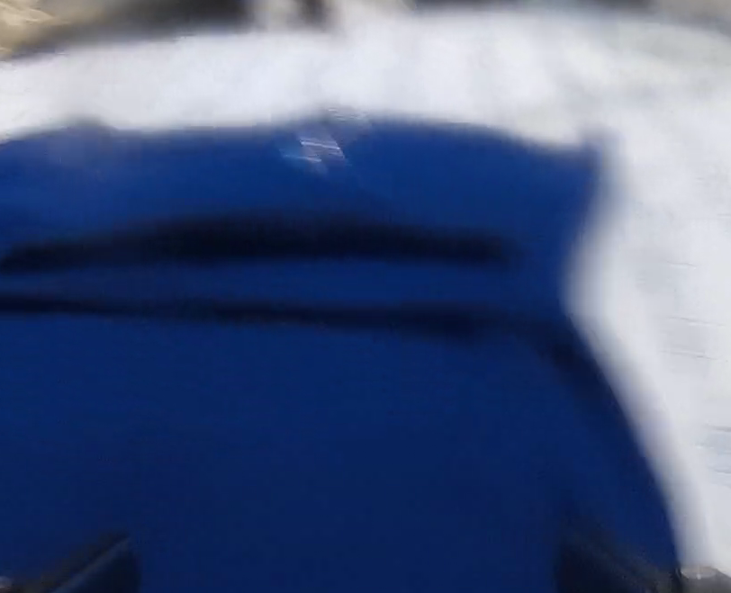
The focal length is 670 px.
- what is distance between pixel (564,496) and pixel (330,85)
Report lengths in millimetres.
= 381
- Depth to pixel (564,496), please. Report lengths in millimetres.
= 147
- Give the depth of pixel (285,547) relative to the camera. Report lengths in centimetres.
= 13.4
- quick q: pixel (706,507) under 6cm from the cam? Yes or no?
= No
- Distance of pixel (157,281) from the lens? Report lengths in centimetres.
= 23.1
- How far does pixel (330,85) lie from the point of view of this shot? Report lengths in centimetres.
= 46.5
